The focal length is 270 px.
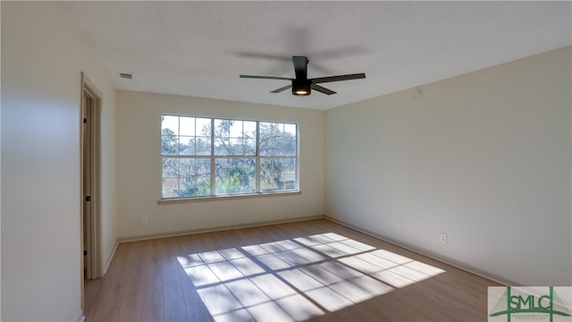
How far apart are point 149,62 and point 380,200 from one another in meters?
3.86

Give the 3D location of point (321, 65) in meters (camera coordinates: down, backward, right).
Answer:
(-1.07, -3.02, 0.40)

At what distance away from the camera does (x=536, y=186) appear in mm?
2674

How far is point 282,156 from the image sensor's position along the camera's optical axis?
5574mm

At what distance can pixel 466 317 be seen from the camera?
2.30 m

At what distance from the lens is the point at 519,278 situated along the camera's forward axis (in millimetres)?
2801

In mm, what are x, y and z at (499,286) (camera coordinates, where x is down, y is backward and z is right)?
(1334, -2857, 2265)

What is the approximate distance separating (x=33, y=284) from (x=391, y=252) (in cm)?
377

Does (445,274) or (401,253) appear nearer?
(445,274)

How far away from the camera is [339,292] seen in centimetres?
271

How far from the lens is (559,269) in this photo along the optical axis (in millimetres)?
2520

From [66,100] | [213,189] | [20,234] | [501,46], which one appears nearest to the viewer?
[20,234]

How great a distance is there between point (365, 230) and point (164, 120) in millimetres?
3954

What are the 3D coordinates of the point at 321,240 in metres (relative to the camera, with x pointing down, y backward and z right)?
(1.29, -4.38, 0.58)

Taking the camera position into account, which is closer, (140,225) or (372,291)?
(372,291)

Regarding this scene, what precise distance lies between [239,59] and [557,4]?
253cm

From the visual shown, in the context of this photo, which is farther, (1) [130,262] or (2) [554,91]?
(1) [130,262]

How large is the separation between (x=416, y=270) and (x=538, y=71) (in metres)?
2.46

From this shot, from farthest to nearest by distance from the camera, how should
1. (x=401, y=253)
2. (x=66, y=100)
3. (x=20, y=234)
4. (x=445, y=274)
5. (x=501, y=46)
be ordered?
(x=401, y=253)
(x=445, y=274)
(x=501, y=46)
(x=66, y=100)
(x=20, y=234)

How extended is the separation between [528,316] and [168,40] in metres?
4.02

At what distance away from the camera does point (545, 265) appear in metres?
2.61

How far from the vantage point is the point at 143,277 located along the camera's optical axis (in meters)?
3.00

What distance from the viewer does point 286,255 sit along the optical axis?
371 cm
